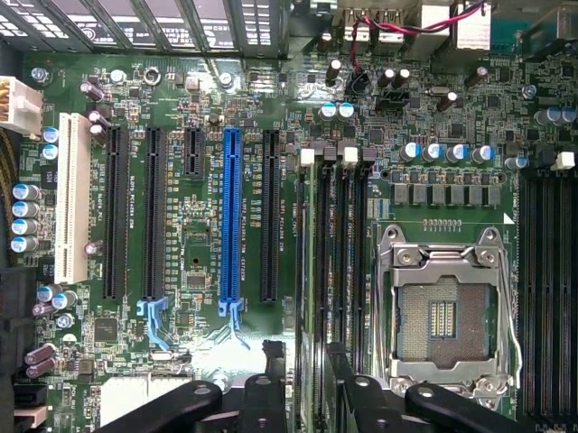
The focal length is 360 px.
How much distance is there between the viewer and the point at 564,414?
0.194 m

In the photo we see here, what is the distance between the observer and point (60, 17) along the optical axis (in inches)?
6.43

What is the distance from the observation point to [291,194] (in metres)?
0.196

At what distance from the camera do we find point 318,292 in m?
0.194

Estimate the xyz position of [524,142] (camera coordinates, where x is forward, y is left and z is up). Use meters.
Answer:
(0.202, -0.135, 0.045)

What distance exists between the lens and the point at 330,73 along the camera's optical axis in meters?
0.191

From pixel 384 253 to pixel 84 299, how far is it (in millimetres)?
165

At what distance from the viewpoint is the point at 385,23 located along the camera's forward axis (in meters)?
0.183

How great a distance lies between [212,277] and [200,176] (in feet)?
0.180

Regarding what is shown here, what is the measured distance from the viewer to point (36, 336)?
0.189 m

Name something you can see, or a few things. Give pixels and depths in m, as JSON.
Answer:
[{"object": "CPU socket", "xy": [443, 316], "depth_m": 0.195}, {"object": "ram", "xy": [310, 271], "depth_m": 0.191}]

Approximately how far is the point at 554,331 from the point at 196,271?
20.2 centimetres

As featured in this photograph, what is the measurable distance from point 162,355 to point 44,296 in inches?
2.67

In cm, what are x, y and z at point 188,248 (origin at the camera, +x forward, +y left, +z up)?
(19.3, 5.4, -1.5)

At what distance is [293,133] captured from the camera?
19.5 cm
